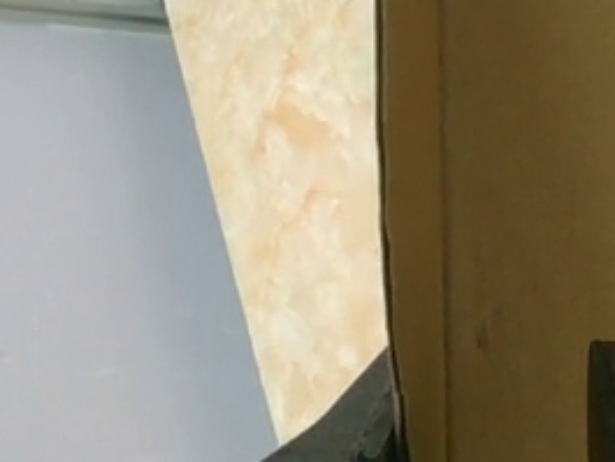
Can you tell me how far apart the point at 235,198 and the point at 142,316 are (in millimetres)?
94

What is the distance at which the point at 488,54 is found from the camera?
15.0 centimetres

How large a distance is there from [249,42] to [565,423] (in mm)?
455

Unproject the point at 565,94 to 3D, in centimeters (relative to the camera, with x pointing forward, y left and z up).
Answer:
(15.9, -4.2, 2.2)

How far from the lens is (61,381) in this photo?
1.927 ft

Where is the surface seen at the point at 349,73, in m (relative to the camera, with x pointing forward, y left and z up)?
(0.497, -0.022, 0.077)

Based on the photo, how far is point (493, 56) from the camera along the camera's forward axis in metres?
0.15

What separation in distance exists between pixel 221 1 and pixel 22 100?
142mm

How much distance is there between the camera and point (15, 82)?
0.66m

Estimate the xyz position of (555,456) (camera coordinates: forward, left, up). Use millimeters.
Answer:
(149, -38, -34)

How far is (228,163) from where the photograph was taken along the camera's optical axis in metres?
0.60

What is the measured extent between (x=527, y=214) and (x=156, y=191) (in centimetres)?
52.9

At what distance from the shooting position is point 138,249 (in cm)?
64.4

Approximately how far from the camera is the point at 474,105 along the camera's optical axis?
0.15 metres

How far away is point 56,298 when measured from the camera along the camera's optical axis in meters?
0.61

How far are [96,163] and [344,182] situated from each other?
215mm

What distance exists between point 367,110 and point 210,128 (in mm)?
163

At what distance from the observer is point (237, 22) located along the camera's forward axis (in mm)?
590
